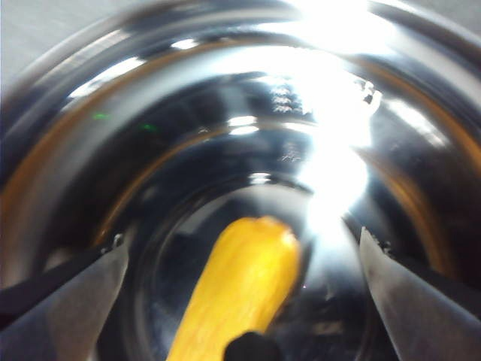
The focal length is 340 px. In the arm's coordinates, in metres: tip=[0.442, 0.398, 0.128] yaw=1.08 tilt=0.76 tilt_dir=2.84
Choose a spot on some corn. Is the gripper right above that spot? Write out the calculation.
Corn: pixel (240, 289)
Where the gripper would land: (254, 253)
Error right in the image ≈ -0.006 m
Error up in the image ≈ -0.016 m
Image right, in the arm's axes = (cos(yaw), sin(yaw)) = (cos(1.08), sin(1.08)) = (0.471, 0.882)
Image up, in the arm's axes = (-sin(yaw), cos(yaw)) = (-0.882, 0.471)
Move = error right × image right + error up × image up = -0.006 × (0.471, 0.882) + (-0.016) × (-0.882, 0.471) = (0.011, -0.013) m
New position = tip + move = (0.442, 0.398) + (0.011, -0.013) = (0.453, 0.385) m
Length of the move = √(0.011² + (-0.013)²) = 0.017 m
Lined up (within 0.02 m)? 0.017 < 0.02, so yes
